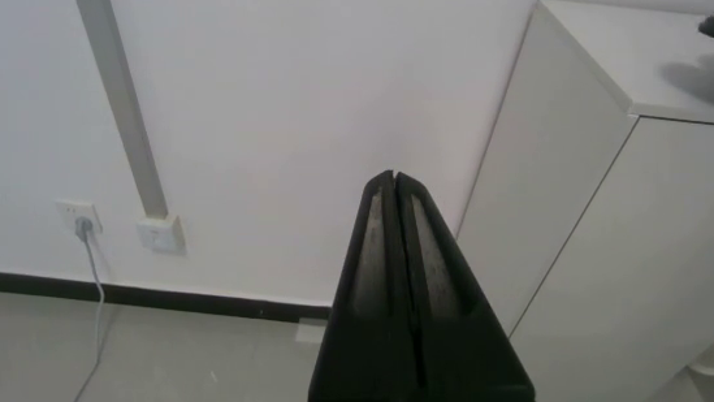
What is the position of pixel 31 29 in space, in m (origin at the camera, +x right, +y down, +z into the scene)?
(-0.422, -0.223, 0.560)

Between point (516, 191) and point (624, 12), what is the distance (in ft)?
0.73

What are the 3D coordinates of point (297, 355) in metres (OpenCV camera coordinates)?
(-0.122, 0.317, 0.877)

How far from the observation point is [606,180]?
1.045 ft

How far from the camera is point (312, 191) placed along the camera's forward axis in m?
0.70

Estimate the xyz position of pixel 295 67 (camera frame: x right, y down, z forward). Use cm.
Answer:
(-8.0, -17.5, 56.3)

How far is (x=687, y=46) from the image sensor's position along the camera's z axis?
38.3cm

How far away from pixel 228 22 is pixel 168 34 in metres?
0.08

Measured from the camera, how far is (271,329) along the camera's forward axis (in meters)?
0.91

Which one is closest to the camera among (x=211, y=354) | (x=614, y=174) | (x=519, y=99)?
(x=614, y=174)

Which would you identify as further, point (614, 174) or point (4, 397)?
point (4, 397)

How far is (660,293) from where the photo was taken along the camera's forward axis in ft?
1.34

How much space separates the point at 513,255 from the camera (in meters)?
0.49

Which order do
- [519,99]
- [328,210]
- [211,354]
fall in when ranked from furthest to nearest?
1. [211,354]
2. [328,210]
3. [519,99]

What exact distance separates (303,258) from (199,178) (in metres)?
0.24

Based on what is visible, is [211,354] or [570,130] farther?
[211,354]

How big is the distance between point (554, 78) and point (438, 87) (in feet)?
0.57

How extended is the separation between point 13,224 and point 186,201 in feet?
1.21

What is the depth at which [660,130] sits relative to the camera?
0.29m

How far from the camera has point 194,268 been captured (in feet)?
2.77

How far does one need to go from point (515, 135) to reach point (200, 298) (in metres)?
0.70

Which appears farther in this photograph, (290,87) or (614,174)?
(290,87)

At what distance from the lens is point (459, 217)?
712mm
